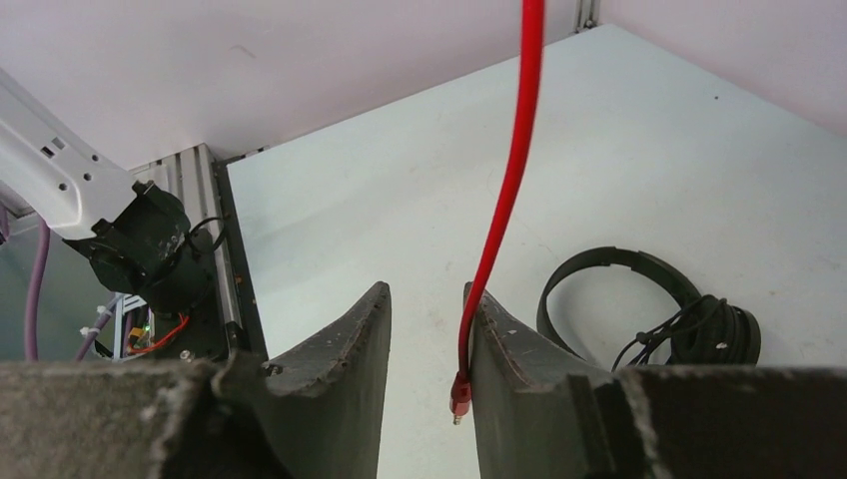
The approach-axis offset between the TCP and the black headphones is 63 mm.
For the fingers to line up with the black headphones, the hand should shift 210 mm right.
